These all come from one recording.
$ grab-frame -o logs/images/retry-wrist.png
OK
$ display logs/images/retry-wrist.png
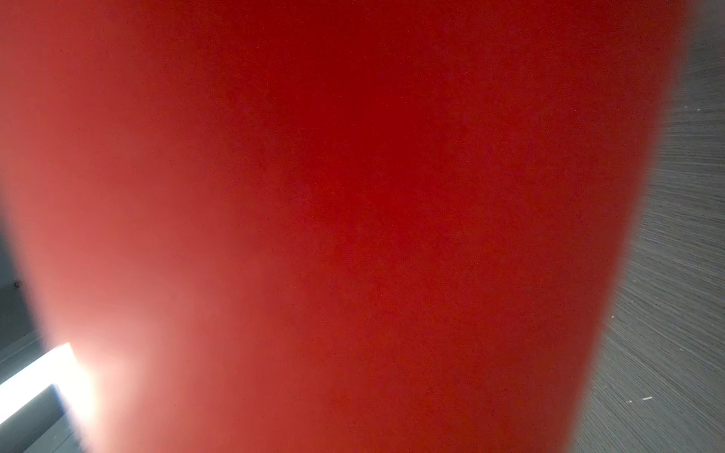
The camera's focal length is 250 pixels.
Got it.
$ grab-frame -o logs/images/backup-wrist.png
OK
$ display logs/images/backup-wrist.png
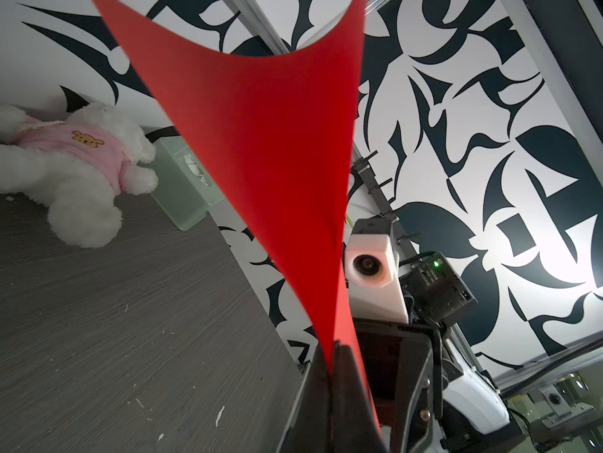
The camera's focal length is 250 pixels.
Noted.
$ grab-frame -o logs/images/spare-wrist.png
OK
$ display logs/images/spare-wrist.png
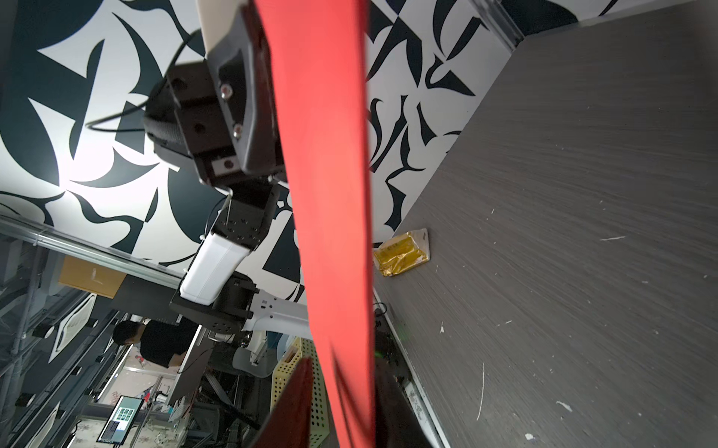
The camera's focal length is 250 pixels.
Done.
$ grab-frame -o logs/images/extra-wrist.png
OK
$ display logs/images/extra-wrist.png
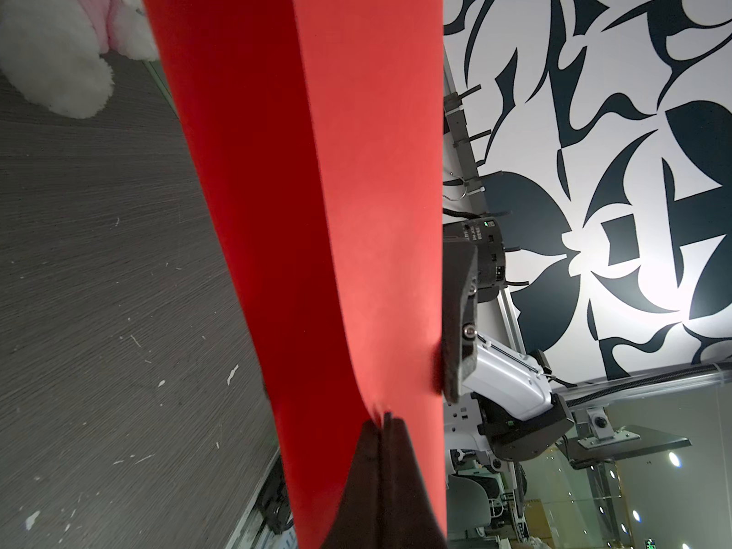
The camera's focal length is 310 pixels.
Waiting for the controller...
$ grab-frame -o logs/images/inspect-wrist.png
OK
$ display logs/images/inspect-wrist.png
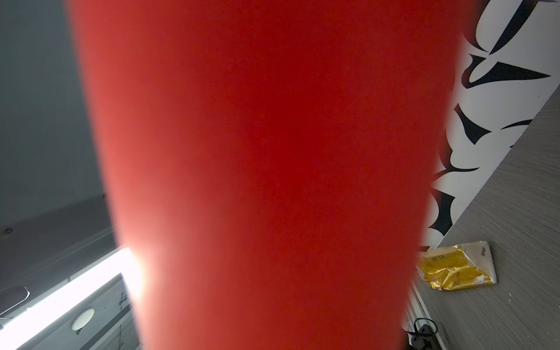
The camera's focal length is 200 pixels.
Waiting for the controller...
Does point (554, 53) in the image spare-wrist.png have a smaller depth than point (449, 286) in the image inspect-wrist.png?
No.
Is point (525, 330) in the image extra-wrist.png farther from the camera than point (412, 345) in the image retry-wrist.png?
Yes.
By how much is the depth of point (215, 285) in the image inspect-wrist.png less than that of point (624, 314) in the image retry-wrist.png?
221 mm.
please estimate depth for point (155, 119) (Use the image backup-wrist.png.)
Approximately 667 mm.
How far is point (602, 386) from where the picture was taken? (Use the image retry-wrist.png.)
Approximately 304 mm.
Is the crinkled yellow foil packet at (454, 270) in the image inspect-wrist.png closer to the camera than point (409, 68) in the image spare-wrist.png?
Yes.
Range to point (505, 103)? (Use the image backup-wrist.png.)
Approximately 595 mm.
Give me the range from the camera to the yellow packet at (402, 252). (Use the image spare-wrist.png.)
Approximately 651 mm.
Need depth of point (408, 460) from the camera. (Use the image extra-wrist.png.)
Approximately 76 mm.
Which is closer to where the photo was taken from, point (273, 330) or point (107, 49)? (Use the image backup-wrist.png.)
Point (107, 49).
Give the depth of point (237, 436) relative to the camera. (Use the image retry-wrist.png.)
Approximately 74 mm.
